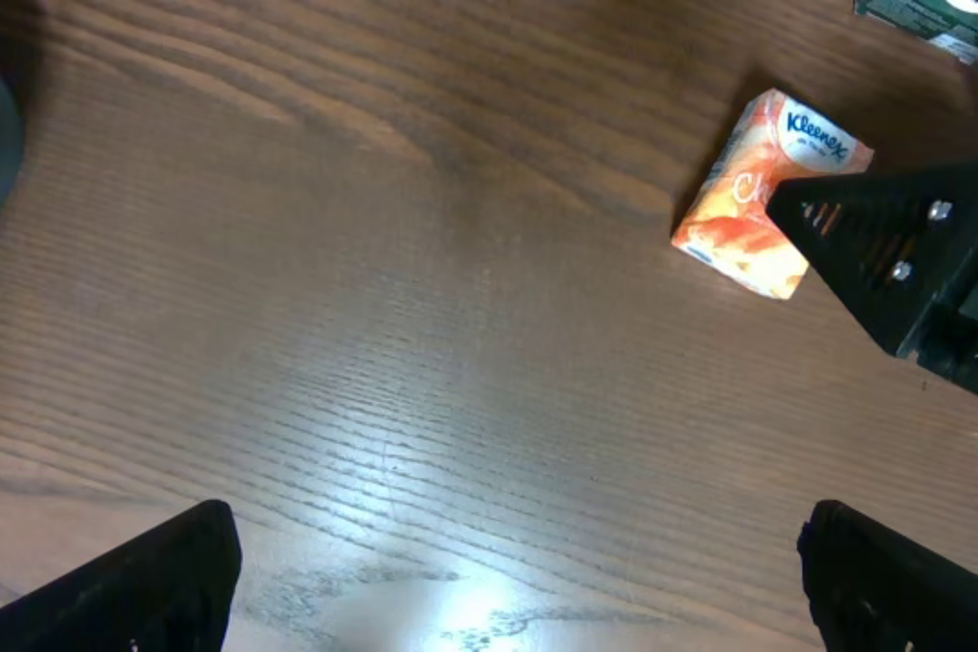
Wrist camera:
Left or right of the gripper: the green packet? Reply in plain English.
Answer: Relative to the end effector, the green packet falls on the right.
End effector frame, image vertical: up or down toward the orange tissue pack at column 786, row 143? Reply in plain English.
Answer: In my own camera frame, to point at the orange tissue pack I have to go up.
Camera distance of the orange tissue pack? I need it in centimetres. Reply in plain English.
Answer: The orange tissue pack appears at a camera distance of 24.0 centimeters.
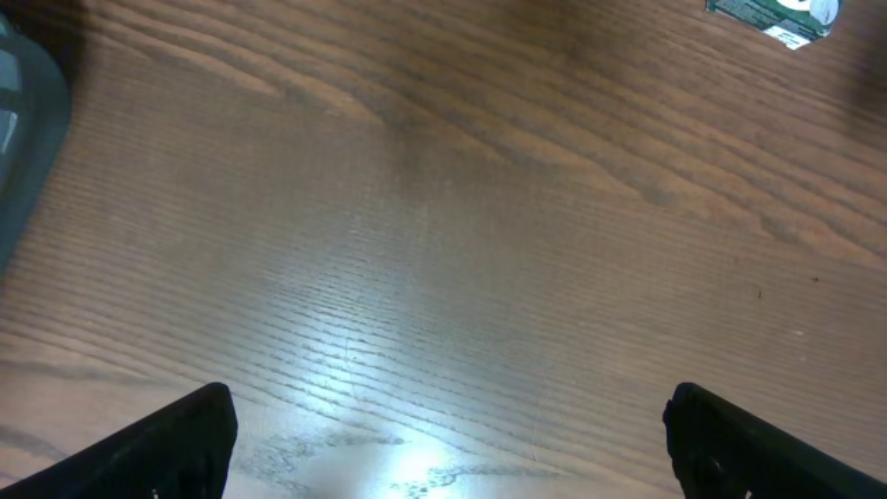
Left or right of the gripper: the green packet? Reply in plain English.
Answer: Relative to the end effector, the green packet falls on the right.
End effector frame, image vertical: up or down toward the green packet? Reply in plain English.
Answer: In my own camera frame, to point at the green packet I have to go up.
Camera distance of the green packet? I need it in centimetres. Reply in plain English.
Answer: The green packet appears at a camera distance of 24.8 centimeters.
